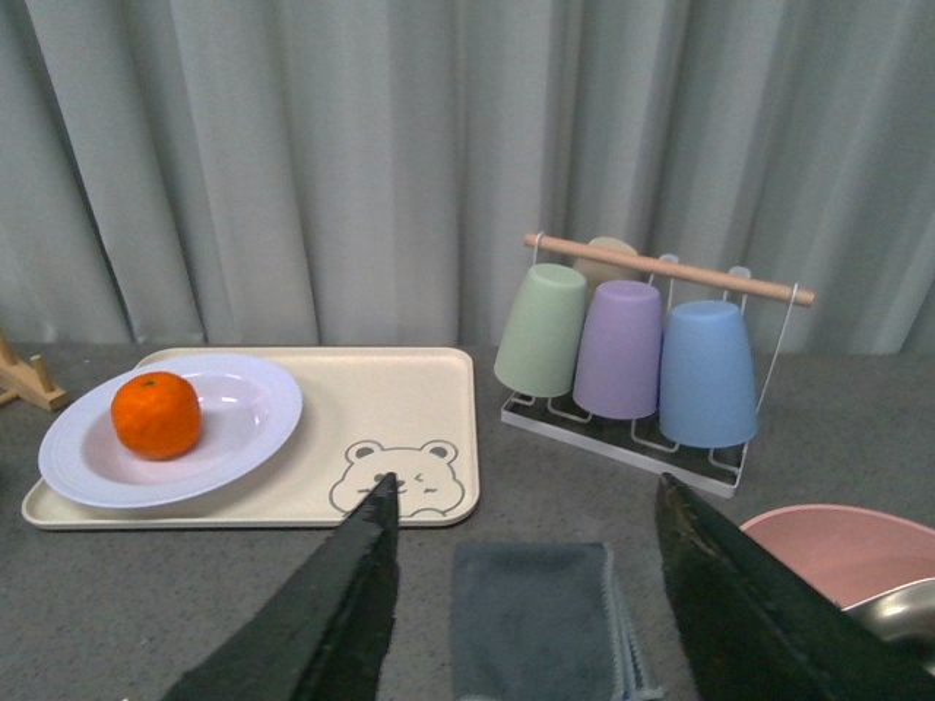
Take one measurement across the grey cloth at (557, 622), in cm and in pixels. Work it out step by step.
Real size ~ 12.0 cm
Edge pixels: (452, 622), (628, 622)
Apparent size = 628 - 452 = 176 px
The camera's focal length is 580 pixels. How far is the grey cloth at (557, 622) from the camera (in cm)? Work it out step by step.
Depth = focal length * real size / apparent size = 580 * 12.0 / 176 = 39.5 cm
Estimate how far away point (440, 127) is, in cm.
61.1
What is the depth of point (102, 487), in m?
0.475
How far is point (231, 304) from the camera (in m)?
0.698
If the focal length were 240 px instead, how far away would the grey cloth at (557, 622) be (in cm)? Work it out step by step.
Depth = focal length * real size / apparent size = 240 * 12.0 / 176 = 16.4 cm
